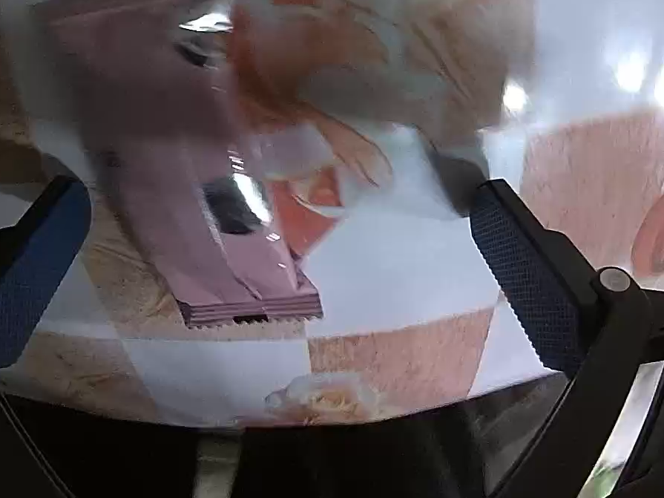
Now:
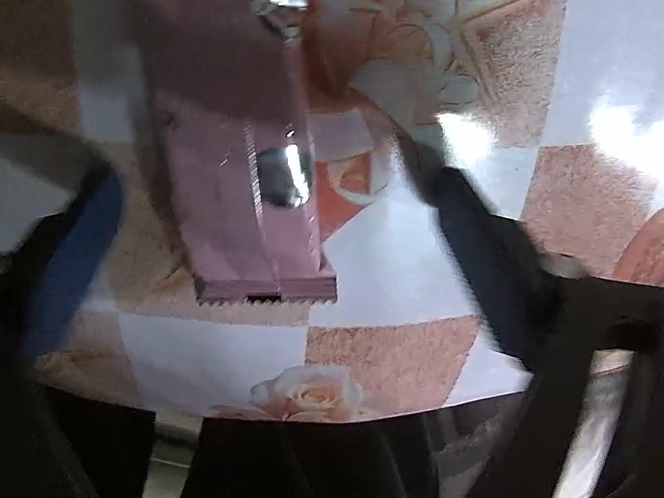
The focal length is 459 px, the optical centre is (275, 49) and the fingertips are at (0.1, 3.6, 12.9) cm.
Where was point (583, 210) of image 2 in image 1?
[588, 191]
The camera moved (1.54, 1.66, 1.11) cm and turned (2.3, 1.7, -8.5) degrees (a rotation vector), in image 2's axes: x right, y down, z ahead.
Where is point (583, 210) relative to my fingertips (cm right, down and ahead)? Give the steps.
In image 1: (588, 191)
Lens distortion: too large to triangulate
Depth ≈ 13.2 cm
Right of the camera ≈ 11.2 cm
Down from the camera ≈ 5.9 cm
From the fingertips = (right, down, depth) − fingertips = (11.2, 5.9, 13.2) − (0.1, 3.6, 12.9) = (11.1, 2.3, 0.3) cm
If I closed now, would that point be between the fingertips? no
